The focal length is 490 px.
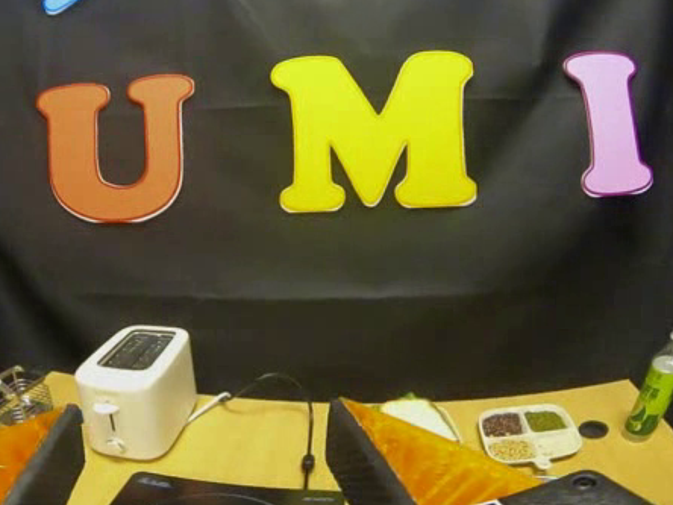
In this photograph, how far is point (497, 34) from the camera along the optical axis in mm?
787

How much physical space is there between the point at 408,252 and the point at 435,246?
5.2cm

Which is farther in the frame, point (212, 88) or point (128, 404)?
point (212, 88)

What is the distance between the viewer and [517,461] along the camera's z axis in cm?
60.1

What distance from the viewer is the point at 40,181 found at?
0.807 m

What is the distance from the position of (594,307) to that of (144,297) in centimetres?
89.3

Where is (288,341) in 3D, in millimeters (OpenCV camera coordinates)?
(-84, 192, 898)

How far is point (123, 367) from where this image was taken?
60.9cm

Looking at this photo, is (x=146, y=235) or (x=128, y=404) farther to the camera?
(x=146, y=235)

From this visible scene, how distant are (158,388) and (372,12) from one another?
2.590 feet

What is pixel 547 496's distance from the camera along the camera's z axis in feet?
0.279

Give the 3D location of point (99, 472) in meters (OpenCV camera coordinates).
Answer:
(-0.312, 0.372, 0.571)

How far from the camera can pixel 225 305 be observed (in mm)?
881

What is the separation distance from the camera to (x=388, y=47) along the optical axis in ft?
2.621

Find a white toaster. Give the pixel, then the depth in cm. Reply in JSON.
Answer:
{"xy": [134, 388], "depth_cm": 57.1}

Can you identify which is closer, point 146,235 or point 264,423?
point 264,423

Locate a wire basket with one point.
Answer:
(18,393)

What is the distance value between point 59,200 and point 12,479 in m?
0.883

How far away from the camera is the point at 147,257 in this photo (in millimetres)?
859
